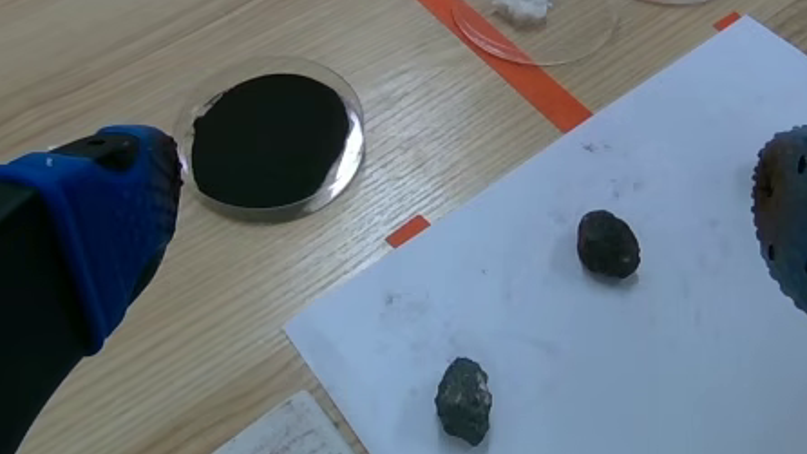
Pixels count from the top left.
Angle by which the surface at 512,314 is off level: 0 degrees
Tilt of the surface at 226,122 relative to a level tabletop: 2 degrees
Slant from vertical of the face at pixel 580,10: 89 degrees
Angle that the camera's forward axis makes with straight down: 30 degrees
